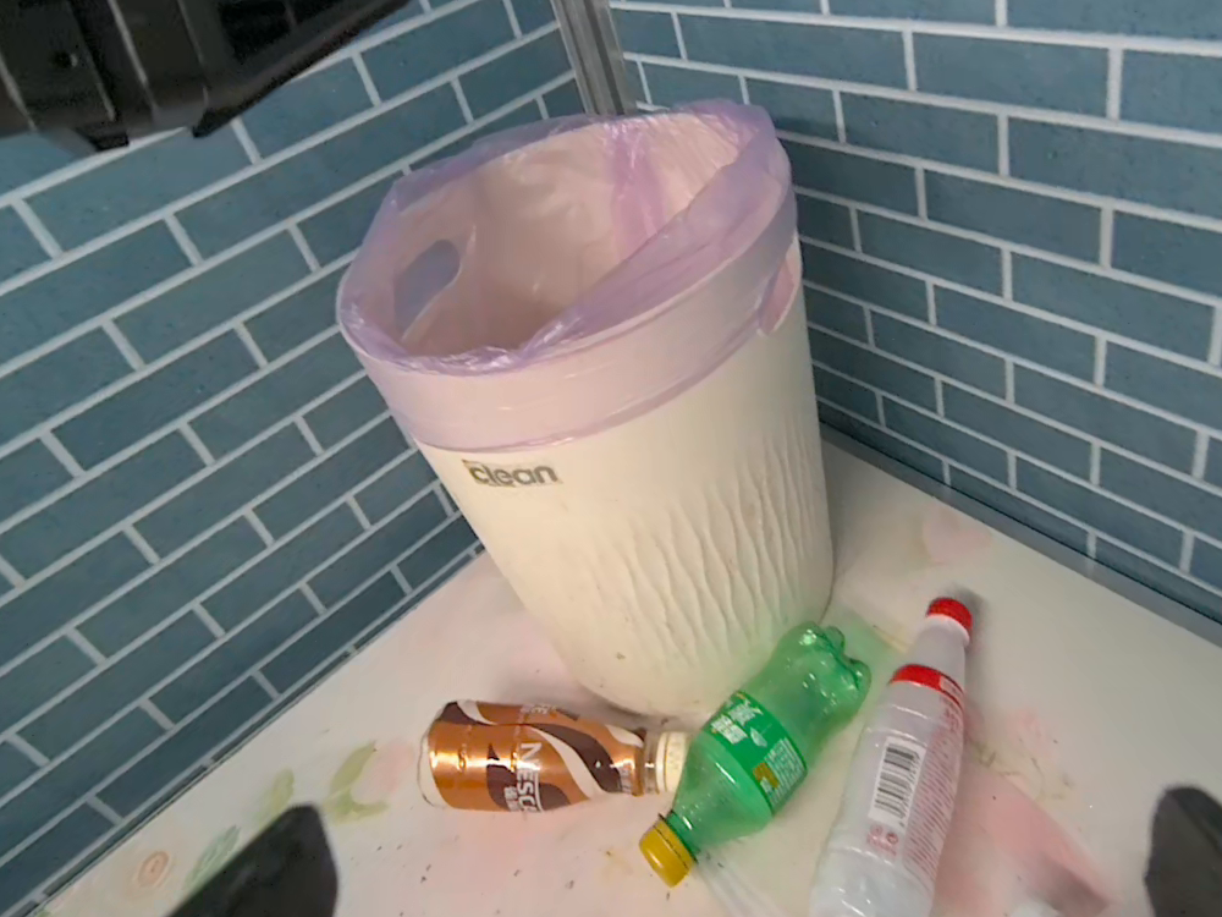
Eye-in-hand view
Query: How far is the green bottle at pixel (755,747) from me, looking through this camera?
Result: Around 472 mm
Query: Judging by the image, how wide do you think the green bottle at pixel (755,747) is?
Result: Around 61 mm
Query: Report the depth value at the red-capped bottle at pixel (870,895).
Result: Around 407 mm
